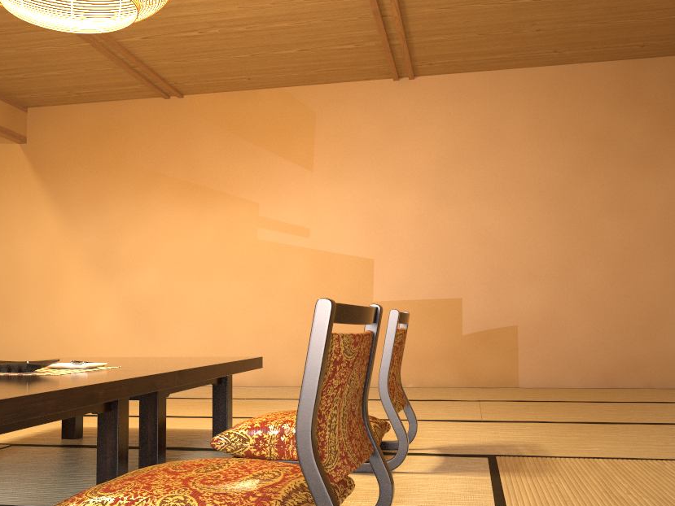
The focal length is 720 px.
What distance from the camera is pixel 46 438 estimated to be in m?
3.22

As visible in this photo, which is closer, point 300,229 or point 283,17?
point 283,17

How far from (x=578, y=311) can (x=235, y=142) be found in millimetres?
3083

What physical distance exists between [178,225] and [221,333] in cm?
100

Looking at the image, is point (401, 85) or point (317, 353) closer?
point (317, 353)

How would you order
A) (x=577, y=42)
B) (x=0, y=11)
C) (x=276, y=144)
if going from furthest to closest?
1. (x=276, y=144)
2. (x=577, y=42)
3. (x=0, y=11)

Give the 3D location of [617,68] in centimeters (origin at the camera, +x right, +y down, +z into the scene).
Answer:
(216, -142, 563)

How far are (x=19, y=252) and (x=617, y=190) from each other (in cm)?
507

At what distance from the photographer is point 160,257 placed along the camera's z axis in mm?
6148

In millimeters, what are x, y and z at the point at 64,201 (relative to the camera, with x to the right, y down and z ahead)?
(-2426, -460, 6357)

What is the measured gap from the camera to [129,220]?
20.4 ft

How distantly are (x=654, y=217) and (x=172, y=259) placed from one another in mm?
3852

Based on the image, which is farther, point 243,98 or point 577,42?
point 243,98

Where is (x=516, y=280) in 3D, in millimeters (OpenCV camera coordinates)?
(1381, 211, 5614)

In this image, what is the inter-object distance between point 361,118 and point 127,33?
77.9 inches

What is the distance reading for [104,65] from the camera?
5.50 metres

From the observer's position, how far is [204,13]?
4.62m

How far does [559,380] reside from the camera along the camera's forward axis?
5.49 m

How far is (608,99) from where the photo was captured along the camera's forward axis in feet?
18.4

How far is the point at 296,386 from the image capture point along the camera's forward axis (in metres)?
5.83

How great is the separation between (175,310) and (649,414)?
3.76 m

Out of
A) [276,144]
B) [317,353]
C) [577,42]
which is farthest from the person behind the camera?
[276,144]

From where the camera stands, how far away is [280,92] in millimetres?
6098
